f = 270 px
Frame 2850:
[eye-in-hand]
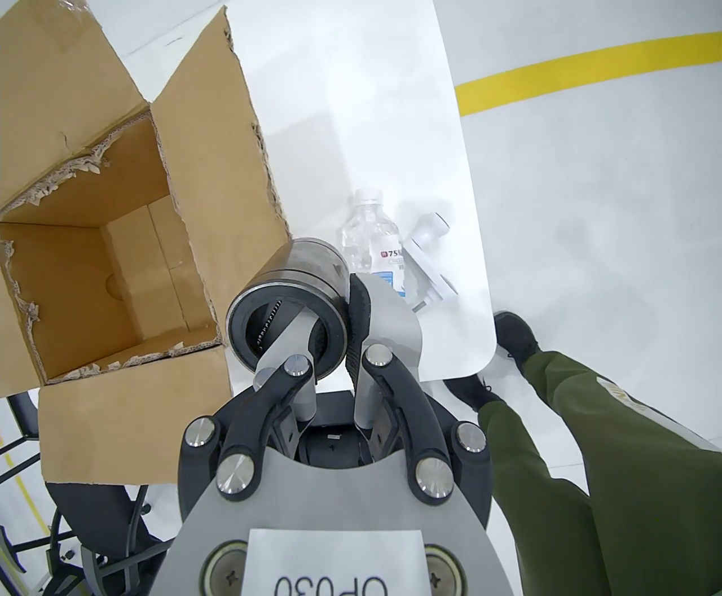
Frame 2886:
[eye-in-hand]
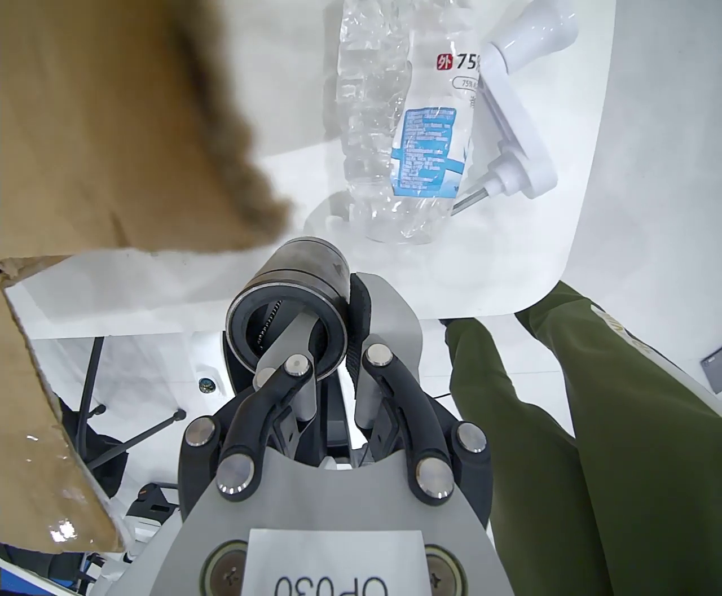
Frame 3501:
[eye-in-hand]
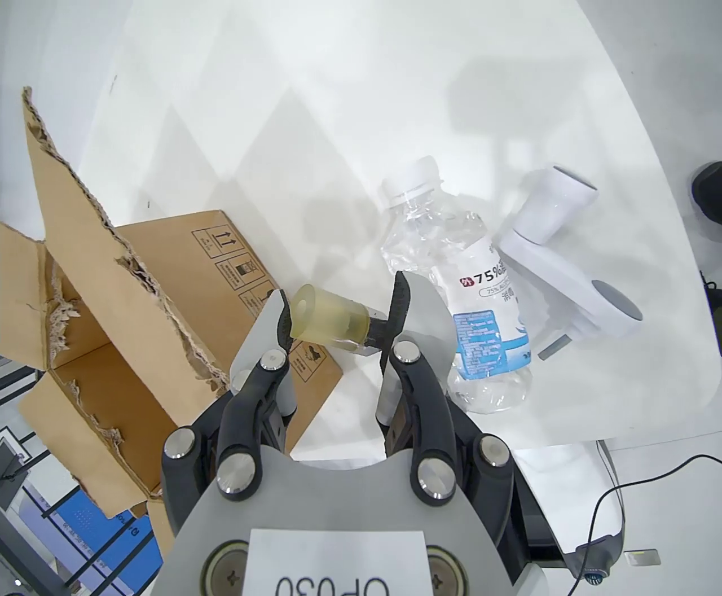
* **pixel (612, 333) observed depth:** 14.9 cm
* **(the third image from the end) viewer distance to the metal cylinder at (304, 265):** 12.1 cm
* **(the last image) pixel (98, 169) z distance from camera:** 37.8 cm
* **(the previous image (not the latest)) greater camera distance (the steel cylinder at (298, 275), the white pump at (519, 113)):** The white pump
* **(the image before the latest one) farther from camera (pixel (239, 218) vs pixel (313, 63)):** Pixel (239, 218)
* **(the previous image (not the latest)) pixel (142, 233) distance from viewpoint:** 24.0 cm
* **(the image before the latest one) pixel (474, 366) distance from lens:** 65.9 cm
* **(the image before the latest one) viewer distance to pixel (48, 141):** 20.5 cm
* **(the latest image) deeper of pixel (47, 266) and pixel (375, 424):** Pixel (375, 424)
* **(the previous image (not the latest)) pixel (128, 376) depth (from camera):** 135.4 cm
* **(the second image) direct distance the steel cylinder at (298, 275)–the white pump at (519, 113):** 16.4 cm
